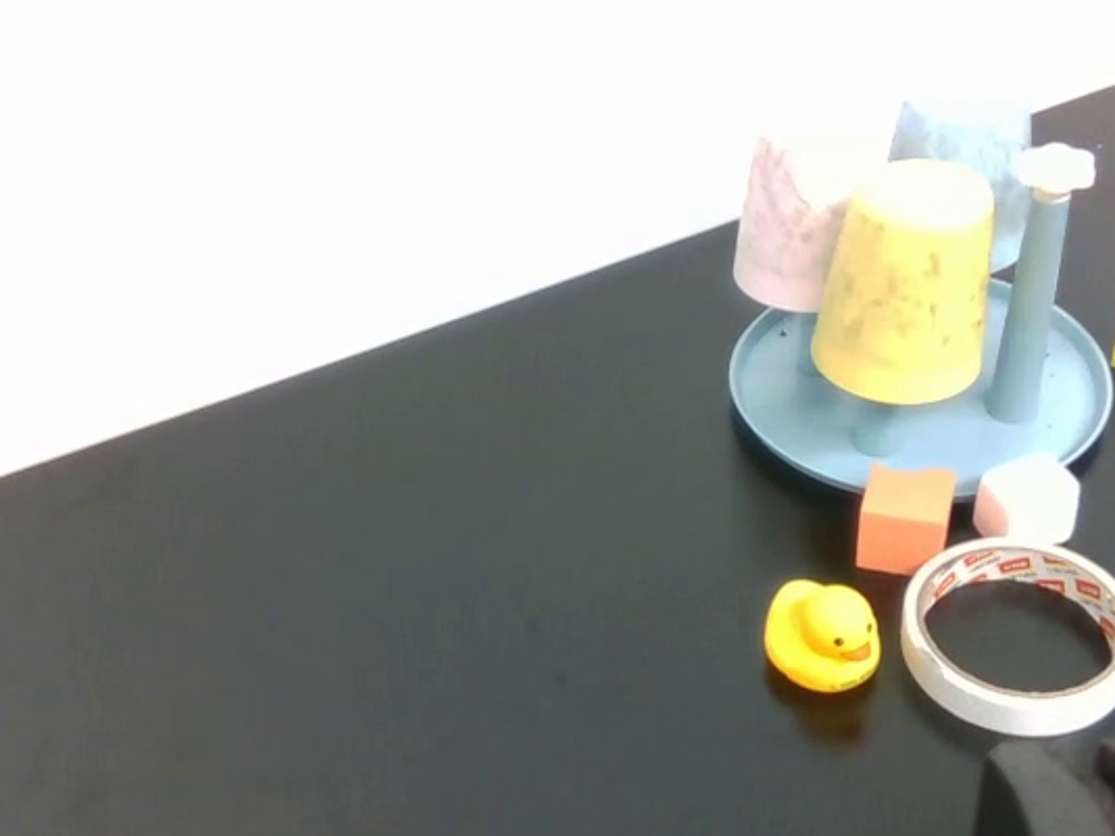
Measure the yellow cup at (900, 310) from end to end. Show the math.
True span ≈ 11.3 cm
Endpoints: (892, 404), (913, 161)
Apparent span = √((913 - 892)² + (404 - 161)²) = 244 px
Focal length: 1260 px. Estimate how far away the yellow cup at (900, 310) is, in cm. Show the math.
Depth = focal length × true span / apparent span = 1260 × 11.3 / 244 = 58.4 cm
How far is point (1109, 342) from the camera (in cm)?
73.7
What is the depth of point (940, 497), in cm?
60.7
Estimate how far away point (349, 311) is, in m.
0.77
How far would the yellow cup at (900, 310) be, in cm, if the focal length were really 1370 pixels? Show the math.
Depth = focal length × true span / apparent span = 1370 × 11.3 / 244 = 63.4 cm
